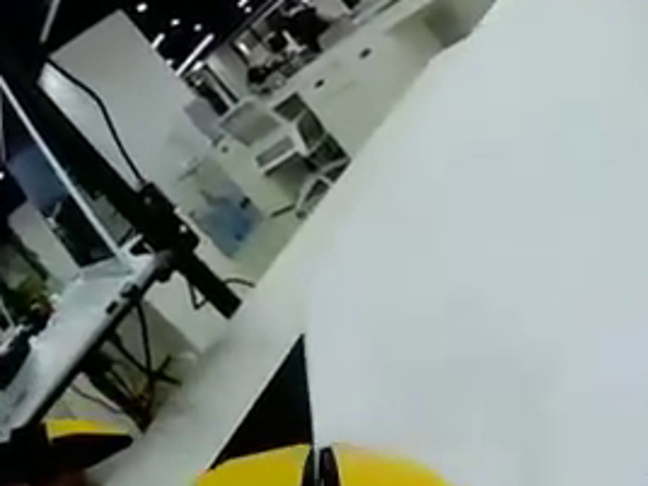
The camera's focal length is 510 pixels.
What depth does the camera see the spot at pixel [218, 301] at (inches)? Roughly is fine. Leave out the unit.
27
what is distance between the spot at pixel [218, 301] and the spot at pixel [443, 22]
Report lengths in inches. Roughly is fine. Leave out the unit.
108
Compute the depth of the spot at pixel [639, 168] in camera coordinates. Report lengths in inches. Roughly is fine. Leave out the unit.
11
How far back from the lens is the spot at pixel [180, 148] (inches)? Roughly is fine. Leave out the unit.
171
Quick one: depth of the spot at pixel [405, 475] (inches)? Roughly is fine. Leave out the unit.
4
For the spot at pixel [615, 479] and the spot at pixel [184, 56], which is farther from the camera?
spot at pixel [184, 56]
What's the 3D distance the spot at pixel [615, 479] to the spot at pixel [184, 56] (inches)? Roughly is fine. Leave out the unit.
230
